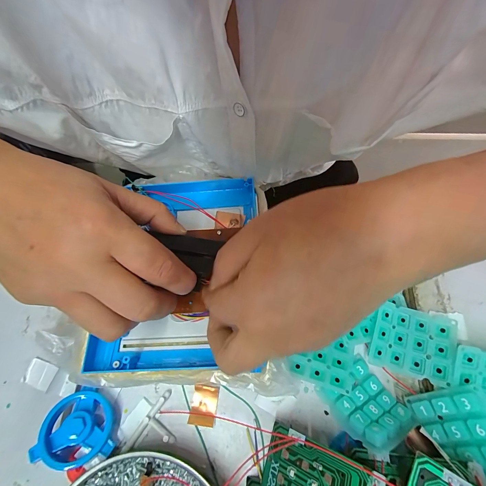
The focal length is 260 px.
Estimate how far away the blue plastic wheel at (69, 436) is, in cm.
20.1
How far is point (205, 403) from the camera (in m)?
0.210
